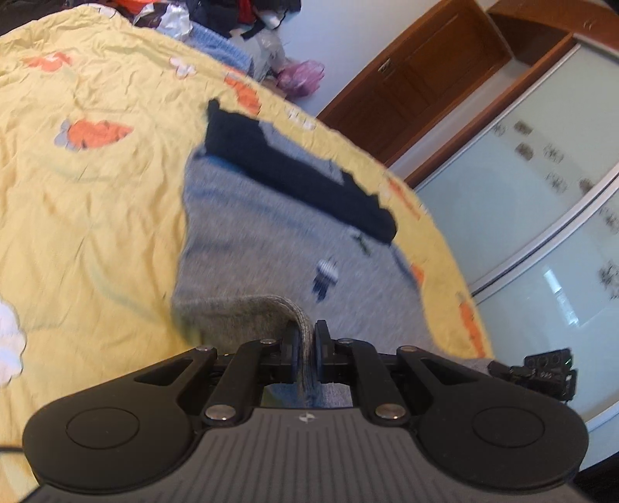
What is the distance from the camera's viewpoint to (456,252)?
4.036 feet

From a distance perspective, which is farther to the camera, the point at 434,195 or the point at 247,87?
the point at 434,195

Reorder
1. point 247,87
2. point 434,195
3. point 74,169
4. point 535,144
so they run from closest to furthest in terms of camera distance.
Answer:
point 74,169, point 247,87, point 535,144, point 434,195

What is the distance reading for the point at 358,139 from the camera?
252.2 cm

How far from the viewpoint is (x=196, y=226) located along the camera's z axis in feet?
0.826

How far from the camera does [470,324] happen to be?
0.645 metres

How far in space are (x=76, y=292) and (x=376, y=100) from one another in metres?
2.628

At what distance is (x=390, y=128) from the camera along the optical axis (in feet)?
8.019

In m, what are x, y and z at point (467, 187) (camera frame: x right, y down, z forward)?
(0.846, -0.363, 1.303)

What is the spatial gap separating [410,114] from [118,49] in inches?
102.30

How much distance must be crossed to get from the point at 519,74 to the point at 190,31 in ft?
9.119

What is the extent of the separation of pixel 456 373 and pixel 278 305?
8.8cm

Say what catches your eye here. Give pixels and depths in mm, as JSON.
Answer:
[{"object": "yellow bedspread", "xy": [97, 186], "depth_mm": 201}, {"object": "small grey knitted sweater", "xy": [271, 240], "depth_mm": 319}]

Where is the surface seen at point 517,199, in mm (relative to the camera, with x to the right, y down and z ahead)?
(959, -257, 1030)

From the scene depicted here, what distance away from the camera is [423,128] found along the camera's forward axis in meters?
2.444

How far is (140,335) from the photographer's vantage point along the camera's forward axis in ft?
0.562

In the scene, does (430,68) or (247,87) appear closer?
(247,87)

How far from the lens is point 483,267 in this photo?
3.552 feet
